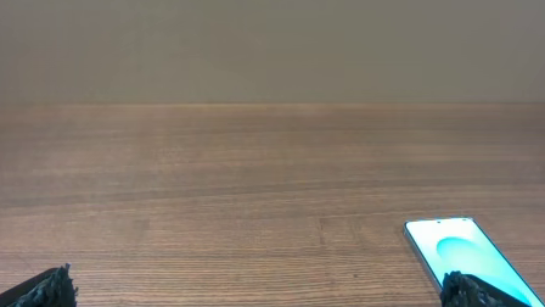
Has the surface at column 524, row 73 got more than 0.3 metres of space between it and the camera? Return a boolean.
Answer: true
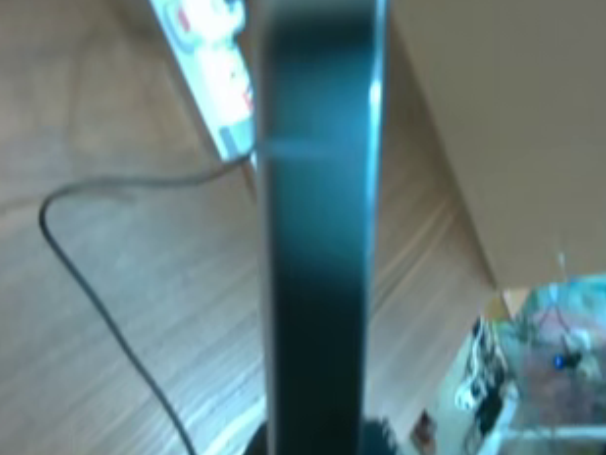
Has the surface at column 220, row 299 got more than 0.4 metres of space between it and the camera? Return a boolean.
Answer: true
